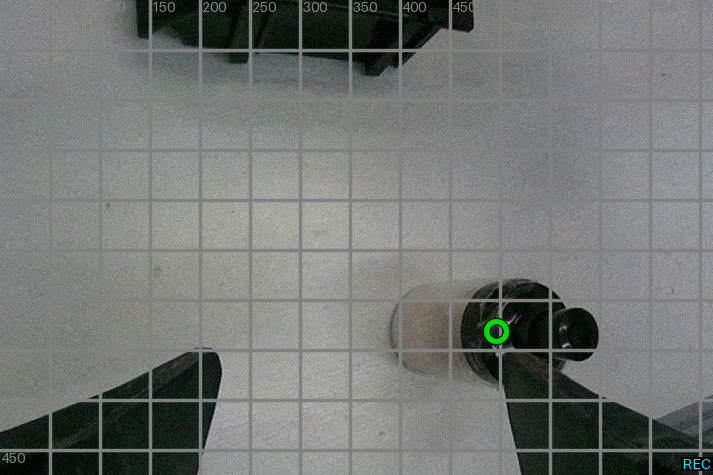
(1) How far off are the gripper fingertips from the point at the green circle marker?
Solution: 13 cm
